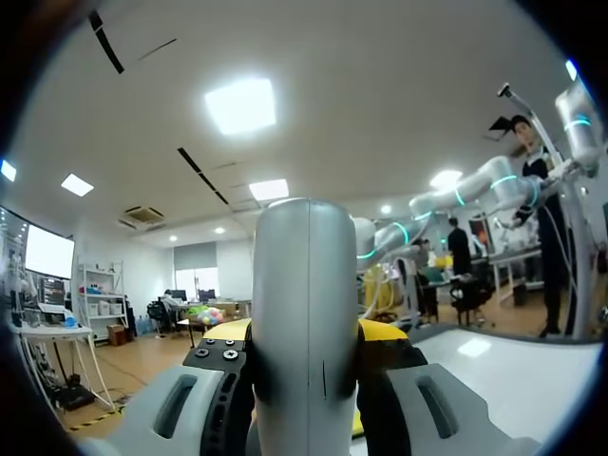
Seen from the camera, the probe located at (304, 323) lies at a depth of 7.2 cm.
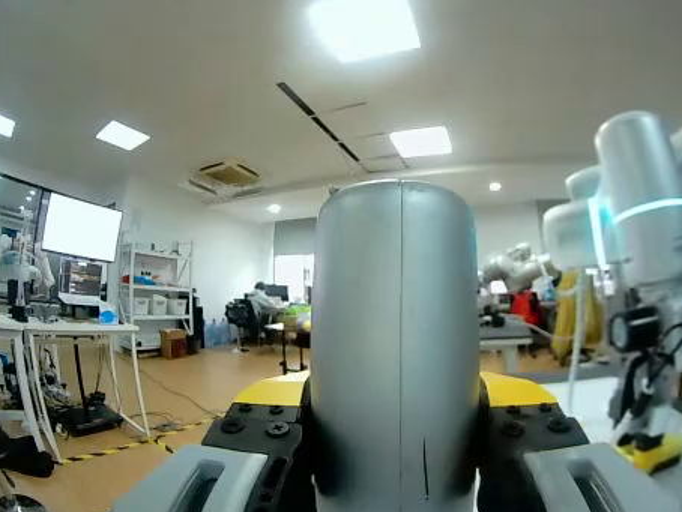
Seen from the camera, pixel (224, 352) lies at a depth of 457.6 cm.
